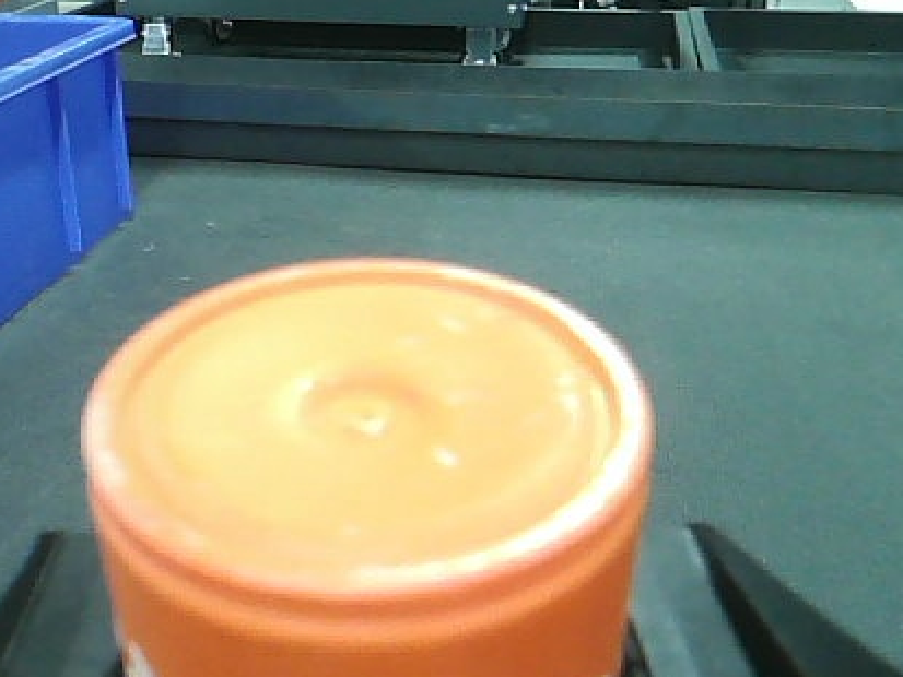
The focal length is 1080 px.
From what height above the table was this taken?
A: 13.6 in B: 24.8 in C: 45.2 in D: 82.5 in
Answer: A
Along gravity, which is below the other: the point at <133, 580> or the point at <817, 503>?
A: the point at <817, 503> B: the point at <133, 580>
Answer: A
